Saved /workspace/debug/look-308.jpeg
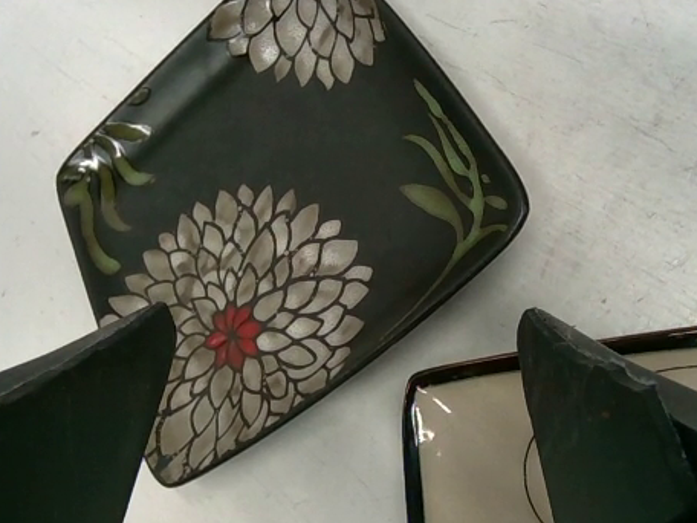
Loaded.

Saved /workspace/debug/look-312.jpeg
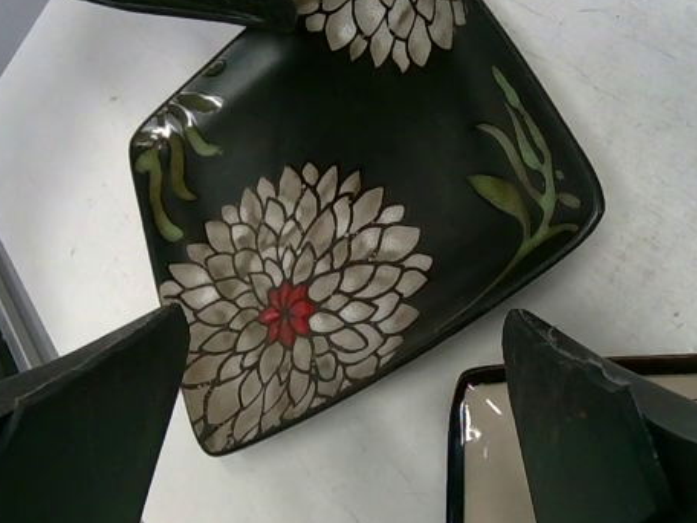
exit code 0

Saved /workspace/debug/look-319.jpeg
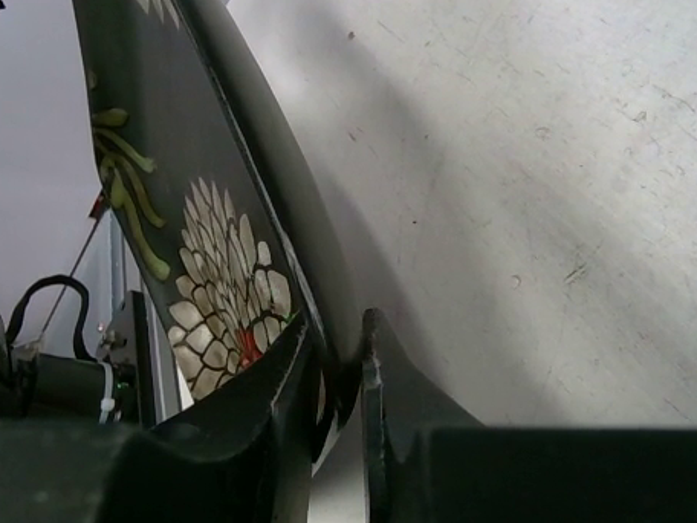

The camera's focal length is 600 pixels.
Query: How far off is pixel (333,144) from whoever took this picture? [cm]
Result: 28.8
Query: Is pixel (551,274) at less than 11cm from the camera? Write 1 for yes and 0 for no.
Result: 0
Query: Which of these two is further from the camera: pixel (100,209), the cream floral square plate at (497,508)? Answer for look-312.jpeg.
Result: pixel (100,209)
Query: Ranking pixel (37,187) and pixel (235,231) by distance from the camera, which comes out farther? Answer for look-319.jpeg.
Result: pixel (37,187)
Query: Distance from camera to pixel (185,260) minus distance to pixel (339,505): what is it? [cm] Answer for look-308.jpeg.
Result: 5.3
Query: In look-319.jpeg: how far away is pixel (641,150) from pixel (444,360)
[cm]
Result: 8.3
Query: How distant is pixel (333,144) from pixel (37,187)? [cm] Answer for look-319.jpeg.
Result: 45.8
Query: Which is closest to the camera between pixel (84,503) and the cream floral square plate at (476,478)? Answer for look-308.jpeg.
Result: pixel (84,503)
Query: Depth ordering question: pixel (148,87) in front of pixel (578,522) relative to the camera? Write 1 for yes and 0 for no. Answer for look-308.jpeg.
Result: 0
